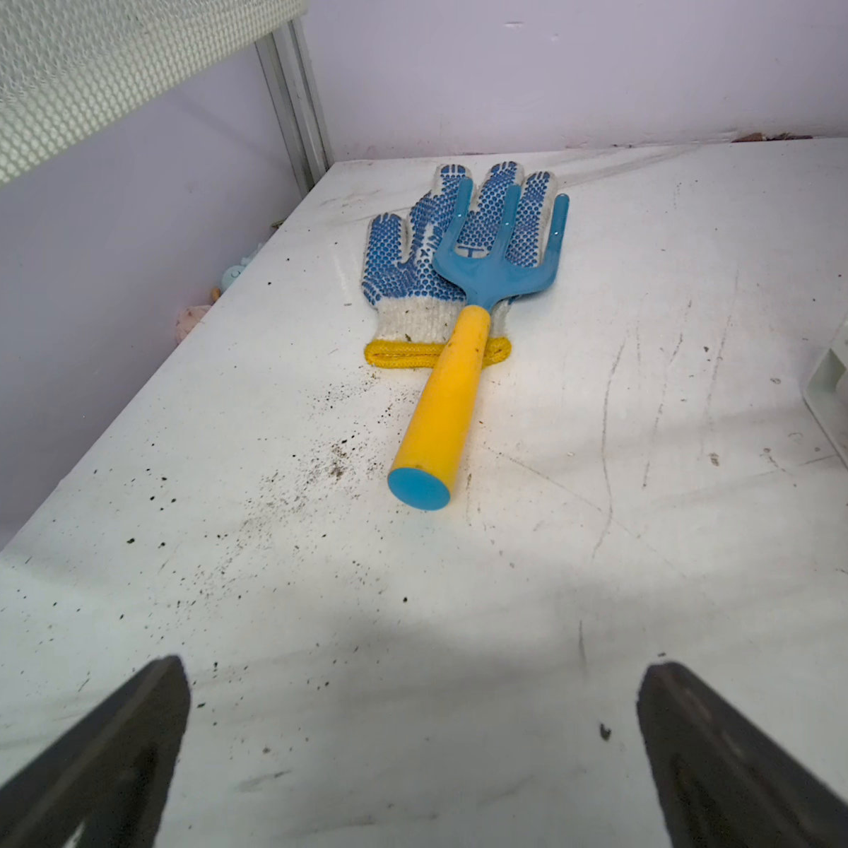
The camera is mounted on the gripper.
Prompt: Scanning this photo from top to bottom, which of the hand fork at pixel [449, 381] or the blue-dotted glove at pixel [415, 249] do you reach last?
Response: The hand fork

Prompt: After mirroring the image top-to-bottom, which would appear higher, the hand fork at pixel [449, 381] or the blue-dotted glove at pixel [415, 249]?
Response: The hand fork

